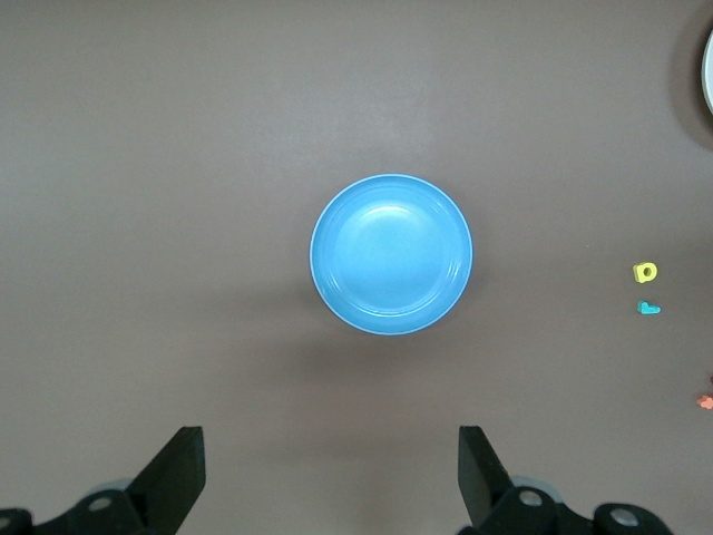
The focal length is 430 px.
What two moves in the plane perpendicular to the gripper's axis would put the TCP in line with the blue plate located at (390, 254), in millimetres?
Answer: right by 48, then up by 51
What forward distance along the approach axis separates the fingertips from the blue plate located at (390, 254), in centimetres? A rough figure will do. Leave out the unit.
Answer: 39
